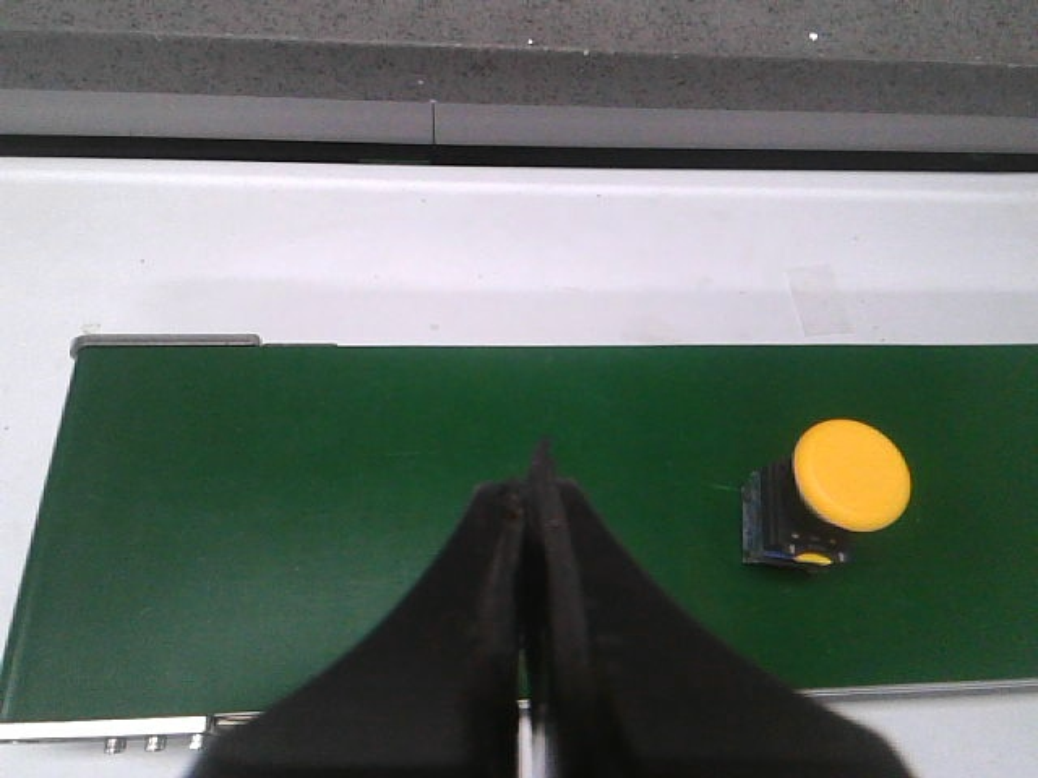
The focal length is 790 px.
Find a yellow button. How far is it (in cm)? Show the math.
Position in the image: (852, 477)
Endpoints: (852, 420), (852, 529)
Apparent size = 529 - 420 = 109 px
True size ≈ 3.9 cm
Distance = focal length × true size / apparent size = 790 × 3.9 / 109 = 28.3 cm
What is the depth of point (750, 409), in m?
0.354
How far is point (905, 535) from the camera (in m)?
0.331
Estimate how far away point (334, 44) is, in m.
0.406
